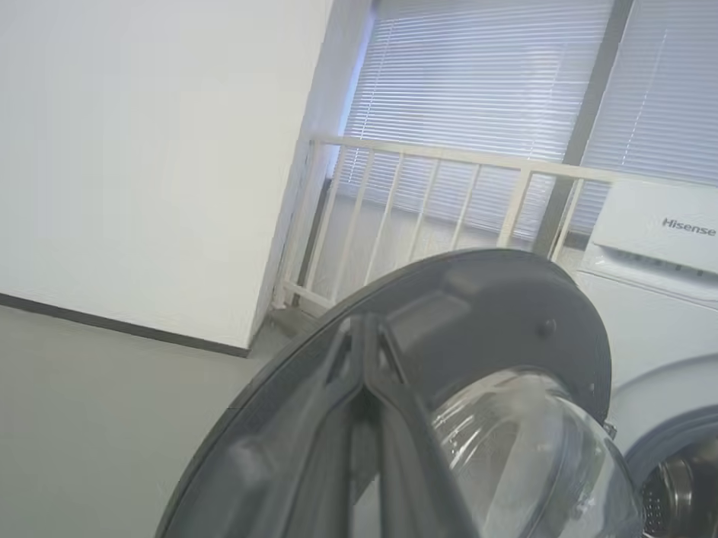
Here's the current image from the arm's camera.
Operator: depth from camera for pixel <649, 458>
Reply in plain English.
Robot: Looking through the camera, pixel <649, 458> is about 16.8 inches away.
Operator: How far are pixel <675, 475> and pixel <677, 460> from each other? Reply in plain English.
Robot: Measured in 3D, the distance from pixel <675, 475> to pixel <677, 460> is 0.8 inches.
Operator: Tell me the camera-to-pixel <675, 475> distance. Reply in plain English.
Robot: Looking through the camera, pixel <675, 475> is about 17.0 inches away.
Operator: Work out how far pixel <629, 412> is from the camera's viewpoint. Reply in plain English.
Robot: From the lens, pixel <629, 412> is about 17.2 inches away.
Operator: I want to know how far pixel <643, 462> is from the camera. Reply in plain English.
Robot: In camera coordinates, pixel <643, 462> has a depth of 16.9 inches.
